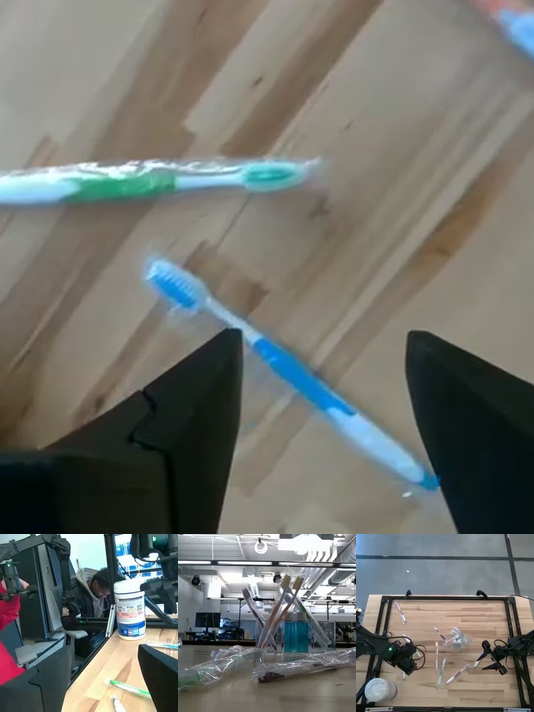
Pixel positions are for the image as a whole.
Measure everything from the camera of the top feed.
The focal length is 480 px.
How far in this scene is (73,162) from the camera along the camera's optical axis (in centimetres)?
24.7

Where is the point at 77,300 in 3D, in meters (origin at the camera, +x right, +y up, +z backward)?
(-0.099, -0.018, -0.254)

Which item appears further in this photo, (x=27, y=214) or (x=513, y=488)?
(x=27, y=214)

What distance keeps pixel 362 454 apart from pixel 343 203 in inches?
5.11

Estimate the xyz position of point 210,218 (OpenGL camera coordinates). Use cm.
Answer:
(-2.9, 2.4, -24.3)

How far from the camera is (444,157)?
9.05 inches

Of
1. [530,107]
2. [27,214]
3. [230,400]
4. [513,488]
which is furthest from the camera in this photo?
[27,214]

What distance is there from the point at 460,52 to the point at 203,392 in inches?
8.59

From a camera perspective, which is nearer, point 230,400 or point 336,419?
point 230,400

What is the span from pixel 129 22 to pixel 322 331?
0.592 feet

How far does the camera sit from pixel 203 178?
24.1cm

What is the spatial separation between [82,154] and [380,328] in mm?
175

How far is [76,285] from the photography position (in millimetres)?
253

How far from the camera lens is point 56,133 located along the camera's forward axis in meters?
0.25

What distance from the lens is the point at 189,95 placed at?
23.8 cm

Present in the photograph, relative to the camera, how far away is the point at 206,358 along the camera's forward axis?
0.09 metres

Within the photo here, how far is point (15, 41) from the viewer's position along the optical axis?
0.24m
